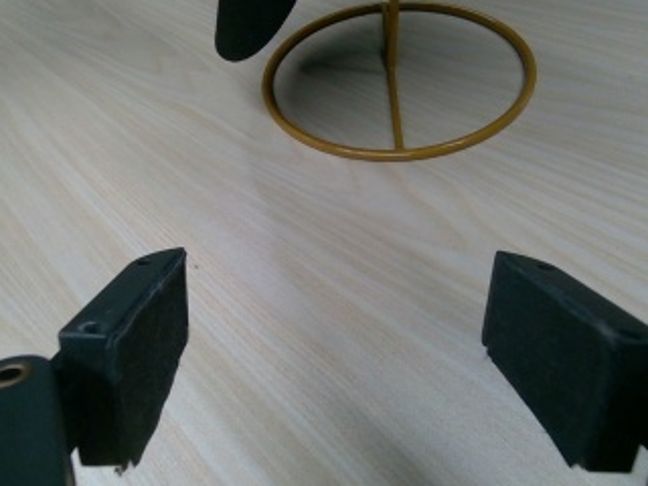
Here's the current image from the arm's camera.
(1) If you measured from the camera, would the surface at (x=98, y=377) or the surface at (x=314, y=375) be closer?
Solution: surface at (x=98, y=377)
(2) How long would a straight line from the surface at (x=98, y=377) to the surface at (x=412, y=150) be (centimeters)? Digits only.
Solution: 19.2
(3) What's the z-distance of the surface at (x=154, y=73) from the camera (centimeters)? Digits only.
Solution: 30.0
(4) What's the range from the camera to the surface at (x=412, y=150) (centimeters)? Digits only.
Solution: 22.5
